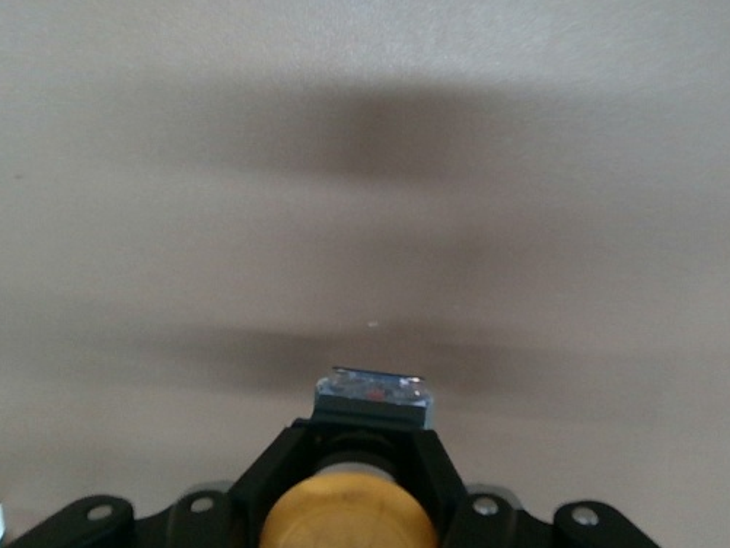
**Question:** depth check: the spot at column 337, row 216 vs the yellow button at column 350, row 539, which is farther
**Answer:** the spot at column 337, row 216

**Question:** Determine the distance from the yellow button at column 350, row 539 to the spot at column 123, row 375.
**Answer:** about 15.3 cm

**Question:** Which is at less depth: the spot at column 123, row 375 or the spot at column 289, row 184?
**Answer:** the spot at column 289, row 184

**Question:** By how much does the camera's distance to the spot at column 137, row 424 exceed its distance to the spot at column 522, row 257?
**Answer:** about 3.9 cm

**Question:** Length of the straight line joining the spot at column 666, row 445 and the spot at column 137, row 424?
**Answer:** about 22.1 cm

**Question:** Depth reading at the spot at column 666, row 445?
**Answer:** about 22.6 cm

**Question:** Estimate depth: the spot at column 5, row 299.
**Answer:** about 23.5 cm

